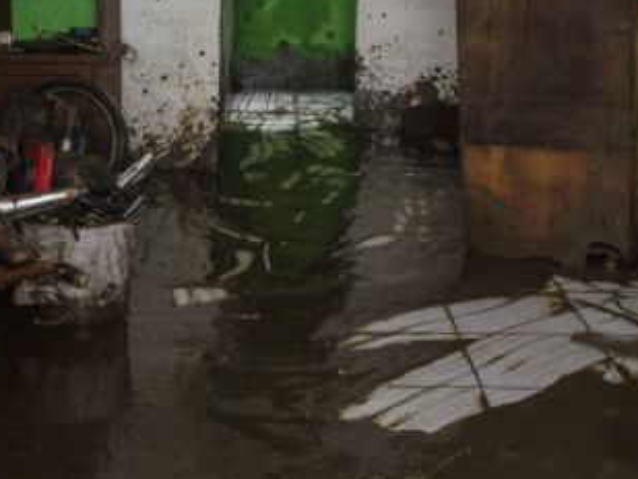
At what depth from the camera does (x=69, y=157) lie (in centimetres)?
503

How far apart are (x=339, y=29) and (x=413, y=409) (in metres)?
6.27

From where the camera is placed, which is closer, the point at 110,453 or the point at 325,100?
the point at 110,453

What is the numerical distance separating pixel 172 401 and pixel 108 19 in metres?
3.35

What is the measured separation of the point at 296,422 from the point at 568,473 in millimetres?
838

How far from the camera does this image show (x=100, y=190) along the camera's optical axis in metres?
4.82

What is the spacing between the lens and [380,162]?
25.6 feet

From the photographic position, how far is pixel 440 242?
586cm

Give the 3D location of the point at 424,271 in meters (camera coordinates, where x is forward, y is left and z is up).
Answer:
(5.41, -0.46, -0.14)

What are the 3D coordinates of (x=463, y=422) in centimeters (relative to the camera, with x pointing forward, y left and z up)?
(387, -45, -57)

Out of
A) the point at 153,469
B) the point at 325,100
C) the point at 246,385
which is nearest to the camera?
the point at 153,469

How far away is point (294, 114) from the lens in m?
9.18

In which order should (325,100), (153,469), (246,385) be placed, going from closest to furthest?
(153,469) → (246,385) → (325,100)

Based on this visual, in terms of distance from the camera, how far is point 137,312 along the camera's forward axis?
4839mm

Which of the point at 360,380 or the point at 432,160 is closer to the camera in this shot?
the point at 360,380

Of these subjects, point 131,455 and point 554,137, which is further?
point 554,137

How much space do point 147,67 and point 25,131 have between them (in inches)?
55.6

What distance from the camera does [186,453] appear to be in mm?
3618

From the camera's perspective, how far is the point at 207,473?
11.4 feet

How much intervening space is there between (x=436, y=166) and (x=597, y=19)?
2787mm

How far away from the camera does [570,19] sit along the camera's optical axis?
5053 millimetres

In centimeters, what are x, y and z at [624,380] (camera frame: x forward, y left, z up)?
(421, -103, -48)

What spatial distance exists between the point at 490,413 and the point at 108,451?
1215mm
